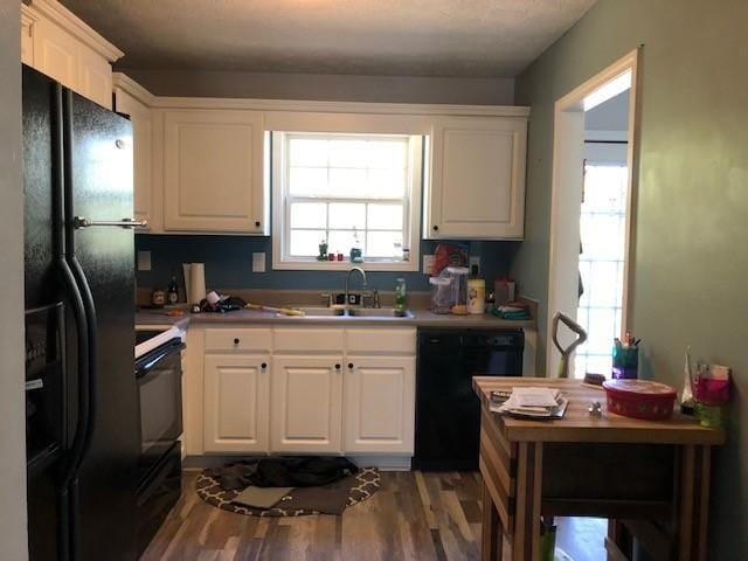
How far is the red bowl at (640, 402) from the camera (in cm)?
165.1
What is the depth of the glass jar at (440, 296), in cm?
365.0
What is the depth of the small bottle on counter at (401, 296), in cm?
369.1
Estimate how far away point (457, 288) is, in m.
3.648
